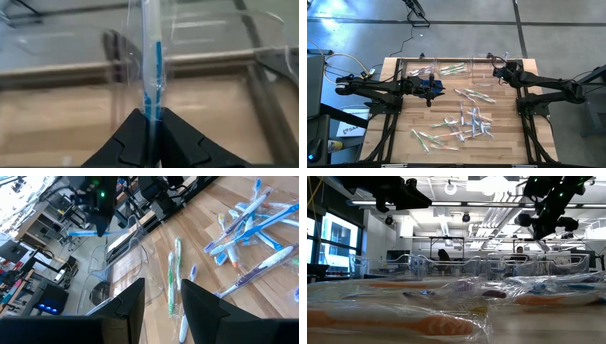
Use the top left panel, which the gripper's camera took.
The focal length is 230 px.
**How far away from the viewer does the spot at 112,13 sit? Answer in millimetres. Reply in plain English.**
The distance between the lens and the spot at 112,13 is 1772 mm.

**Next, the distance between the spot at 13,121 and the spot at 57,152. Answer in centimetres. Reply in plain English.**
Straight-line distance, the spot at 13,121 to the spot at 57,152: 8.5 cm.

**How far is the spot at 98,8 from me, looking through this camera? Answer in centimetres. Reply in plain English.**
From where the picture was taken, the spot at 98,8 is about 181.6 cm away.

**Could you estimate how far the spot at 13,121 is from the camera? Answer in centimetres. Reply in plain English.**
The distance between the lens and the spot at 13,121 is 30.2 cm.

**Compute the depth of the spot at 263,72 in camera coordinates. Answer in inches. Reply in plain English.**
Looking through the camera, the spot at 263,72 is about 12.0 in away.

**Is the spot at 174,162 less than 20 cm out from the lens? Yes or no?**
yes

